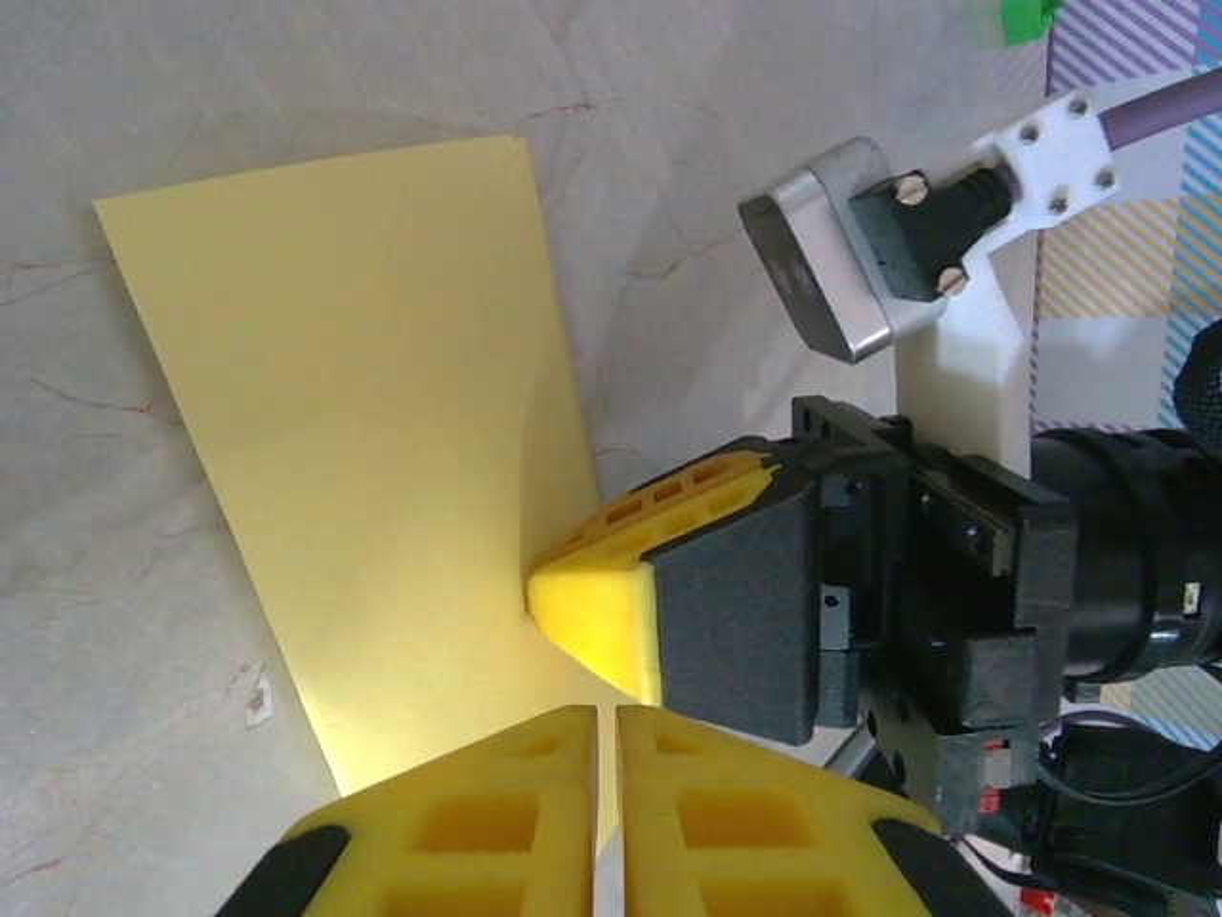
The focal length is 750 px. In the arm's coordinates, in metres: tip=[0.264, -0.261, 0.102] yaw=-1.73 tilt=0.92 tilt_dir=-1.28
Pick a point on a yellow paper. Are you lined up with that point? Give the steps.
Yellow paper: at (350, 314)
Where the gripper would land, going straight down: (277, 612)
Offset right in the image ≈ 0.017 m
Offset up in the image ≈ 0.058 m
Image right, in the arm's axes = (cos(yaw), sin(yaw)) = (cos(-1.73), sin(-1.73)) = (-0.159, -0.987)
Image up, in the arm's axes = (-sin(yaw), cos(yaw)) = (0.987, -0.159)
Move = offset right × image right + offset up × image up = 0.017 × (-0.159, -0.987) + 0.058 × (0.987, -0.159) = (0.055, -0.026) m
Goal = tip + move = (0.264, -0.261) + (0.055, -0.026) = (0.319, -0.287) m
Length of the move = √(0.055² + (-0.026)²) = 0.061 m
Lined up (within 0.02 m)? 0.061 ≥ 0.02, so no
